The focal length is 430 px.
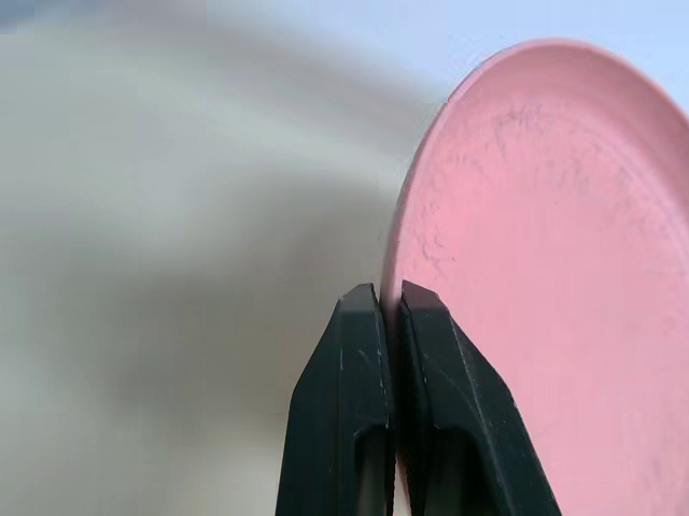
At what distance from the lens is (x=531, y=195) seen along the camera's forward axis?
5.81 inches

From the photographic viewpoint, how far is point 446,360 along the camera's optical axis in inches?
2.75

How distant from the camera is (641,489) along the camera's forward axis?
0.15 meters

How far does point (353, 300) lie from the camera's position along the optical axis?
0.273 feet

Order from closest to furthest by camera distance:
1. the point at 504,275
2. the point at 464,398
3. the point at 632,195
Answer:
the point at 464,398 → the point at 504,275 → the point at 632,195

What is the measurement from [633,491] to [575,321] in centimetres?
6.4

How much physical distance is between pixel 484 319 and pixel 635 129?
122mm

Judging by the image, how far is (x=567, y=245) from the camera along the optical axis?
0.15m

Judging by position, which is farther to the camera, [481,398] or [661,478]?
[661,478]

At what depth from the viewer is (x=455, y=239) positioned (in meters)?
0.13

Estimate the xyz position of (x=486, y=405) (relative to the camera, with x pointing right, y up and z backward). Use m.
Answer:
(0.021, -0.022, -0.064)

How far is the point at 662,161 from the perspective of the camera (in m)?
0.18

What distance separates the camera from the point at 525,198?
5.72 inches

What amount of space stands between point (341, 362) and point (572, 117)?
149 mm

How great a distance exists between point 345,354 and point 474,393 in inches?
0.83

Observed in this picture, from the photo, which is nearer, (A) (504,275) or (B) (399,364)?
(B) (399,364)

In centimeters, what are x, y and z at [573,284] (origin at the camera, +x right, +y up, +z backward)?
(8.0, -0.9, -14.9)

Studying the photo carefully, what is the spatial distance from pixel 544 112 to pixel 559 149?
0.051ft

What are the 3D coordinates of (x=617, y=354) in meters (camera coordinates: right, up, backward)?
(0.100, -0.035, -0.154)

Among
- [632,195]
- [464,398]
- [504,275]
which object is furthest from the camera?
[632,195]

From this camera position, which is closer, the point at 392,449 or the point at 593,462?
the point at 392,449

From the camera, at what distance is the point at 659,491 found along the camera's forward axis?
0.504 ft

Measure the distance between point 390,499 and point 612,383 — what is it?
119 millimetres
